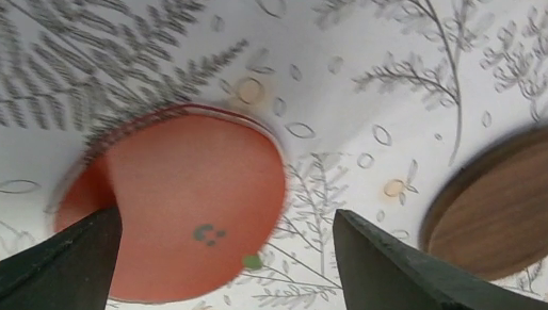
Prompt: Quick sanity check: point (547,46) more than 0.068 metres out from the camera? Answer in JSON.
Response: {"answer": true}

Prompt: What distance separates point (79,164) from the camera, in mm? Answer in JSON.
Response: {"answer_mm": 134}

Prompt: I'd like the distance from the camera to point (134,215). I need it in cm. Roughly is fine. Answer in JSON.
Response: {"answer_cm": 15}

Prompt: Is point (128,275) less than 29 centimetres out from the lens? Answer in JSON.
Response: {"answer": true}

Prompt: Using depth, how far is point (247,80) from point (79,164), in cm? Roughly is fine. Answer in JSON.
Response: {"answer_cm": 6}

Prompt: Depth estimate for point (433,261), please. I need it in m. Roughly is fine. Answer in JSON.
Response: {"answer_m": 0.10}

